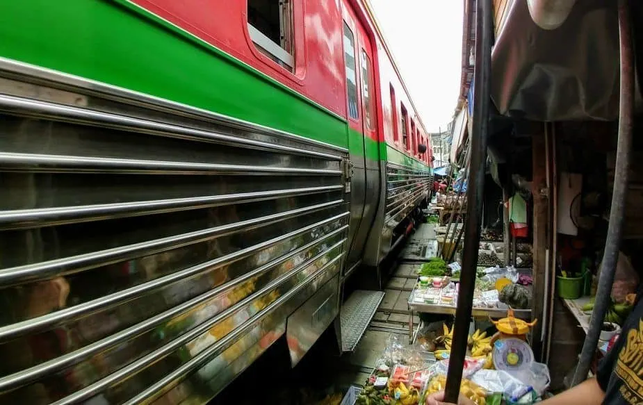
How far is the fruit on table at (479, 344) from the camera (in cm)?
334.8
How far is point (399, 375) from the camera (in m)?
2.95
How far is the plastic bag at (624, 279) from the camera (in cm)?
243.9
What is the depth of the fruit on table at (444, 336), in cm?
366.0
